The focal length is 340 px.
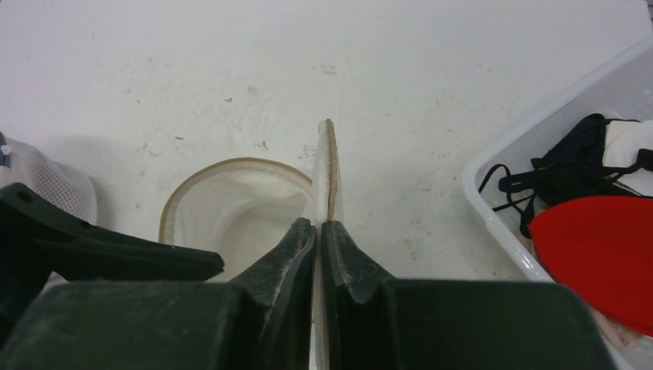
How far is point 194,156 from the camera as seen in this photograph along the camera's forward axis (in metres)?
0.476

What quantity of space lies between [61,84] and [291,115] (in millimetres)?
372

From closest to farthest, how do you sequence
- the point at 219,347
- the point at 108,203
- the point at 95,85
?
the point at 219,347, the point at 108,203, the point at 95,85

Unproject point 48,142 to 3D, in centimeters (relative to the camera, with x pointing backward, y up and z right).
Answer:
(-48.9, 6.3, -40.8)

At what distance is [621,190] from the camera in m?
0.365

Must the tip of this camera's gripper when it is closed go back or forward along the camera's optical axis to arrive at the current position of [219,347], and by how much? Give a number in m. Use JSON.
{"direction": "back", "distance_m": 0.115}

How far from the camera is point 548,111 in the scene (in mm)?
370

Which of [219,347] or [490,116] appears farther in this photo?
[490,116]

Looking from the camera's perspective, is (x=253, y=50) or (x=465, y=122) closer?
(x=465, y=122)

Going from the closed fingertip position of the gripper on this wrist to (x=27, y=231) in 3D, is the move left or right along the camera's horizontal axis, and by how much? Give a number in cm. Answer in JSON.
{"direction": "left", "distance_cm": 14.8}

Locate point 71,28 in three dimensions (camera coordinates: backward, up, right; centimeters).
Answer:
(-55.9, 26.3, -42.8)

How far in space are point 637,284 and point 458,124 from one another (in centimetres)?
26.8

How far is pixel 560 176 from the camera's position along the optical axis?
397mm

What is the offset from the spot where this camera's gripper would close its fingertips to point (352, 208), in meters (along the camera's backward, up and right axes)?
(-0.297, -0.014, 0.041)

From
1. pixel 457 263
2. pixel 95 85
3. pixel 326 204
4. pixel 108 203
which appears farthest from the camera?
pixel 95 85

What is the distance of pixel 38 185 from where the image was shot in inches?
14.36

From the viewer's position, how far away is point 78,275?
18.6cm

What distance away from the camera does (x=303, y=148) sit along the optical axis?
476 millimetres

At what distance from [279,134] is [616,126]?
1.409 feet

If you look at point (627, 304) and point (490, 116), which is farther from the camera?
point (490, 116)

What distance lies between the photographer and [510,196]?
427 mm

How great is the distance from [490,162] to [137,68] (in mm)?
532

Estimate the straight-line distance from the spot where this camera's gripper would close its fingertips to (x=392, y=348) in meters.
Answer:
0.115

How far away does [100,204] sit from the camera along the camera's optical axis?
1.494 ft

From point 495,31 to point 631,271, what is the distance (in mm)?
396

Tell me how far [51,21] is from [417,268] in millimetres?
713

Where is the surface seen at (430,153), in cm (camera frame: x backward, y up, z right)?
(-46.9, 4.3, 14.9)
